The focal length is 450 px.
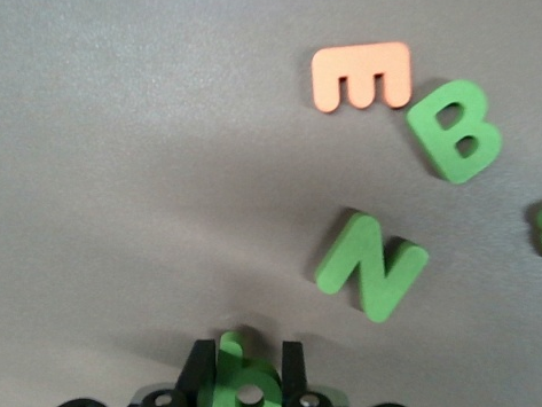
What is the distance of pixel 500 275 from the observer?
0.530 feet

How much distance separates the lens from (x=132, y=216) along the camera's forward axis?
0.530 feet

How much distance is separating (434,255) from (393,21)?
8.3cm

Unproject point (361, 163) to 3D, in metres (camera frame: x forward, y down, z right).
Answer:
(0.157, -0.014, 0.032)

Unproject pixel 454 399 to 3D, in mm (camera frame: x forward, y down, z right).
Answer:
(169, 76, 71)

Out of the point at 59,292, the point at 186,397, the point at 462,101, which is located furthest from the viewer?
the point at 59,292

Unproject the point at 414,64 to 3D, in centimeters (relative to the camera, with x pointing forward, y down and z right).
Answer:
(15.1, -4.7, 4.9)

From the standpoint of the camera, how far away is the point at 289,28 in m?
0.15

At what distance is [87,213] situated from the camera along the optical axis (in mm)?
162

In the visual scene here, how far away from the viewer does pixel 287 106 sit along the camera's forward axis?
6.08 inches

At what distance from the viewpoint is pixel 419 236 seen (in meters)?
0.16

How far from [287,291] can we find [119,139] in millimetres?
82

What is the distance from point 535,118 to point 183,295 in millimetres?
140

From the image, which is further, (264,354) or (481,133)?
(264,354)

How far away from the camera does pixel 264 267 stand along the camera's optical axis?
0.16 metres

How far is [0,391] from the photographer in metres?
0.17

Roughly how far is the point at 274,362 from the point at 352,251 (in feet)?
0.18

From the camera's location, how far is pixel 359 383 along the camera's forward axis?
16.9cm

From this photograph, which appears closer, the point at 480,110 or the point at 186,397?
the point at 186,397

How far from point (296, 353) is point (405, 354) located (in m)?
0.05

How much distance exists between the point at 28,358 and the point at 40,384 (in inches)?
0.46

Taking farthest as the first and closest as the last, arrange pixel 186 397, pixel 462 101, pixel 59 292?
pixel 59 292 > pixel 462 101 > pixel 186 397
